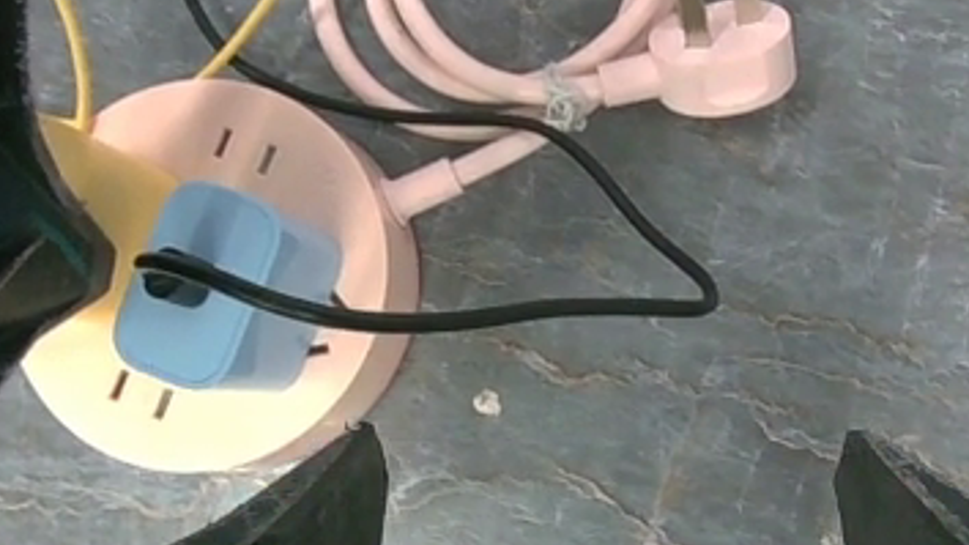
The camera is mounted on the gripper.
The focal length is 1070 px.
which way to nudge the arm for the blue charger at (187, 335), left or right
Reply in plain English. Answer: In the photo, the blue charger at (187, 335) is found to the left of the gripper.
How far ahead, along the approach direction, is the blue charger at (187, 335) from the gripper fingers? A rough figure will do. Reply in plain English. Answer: Along where the gripper points, the separation between its tips and the blue charger at (187, 335) is 0.06 meters.
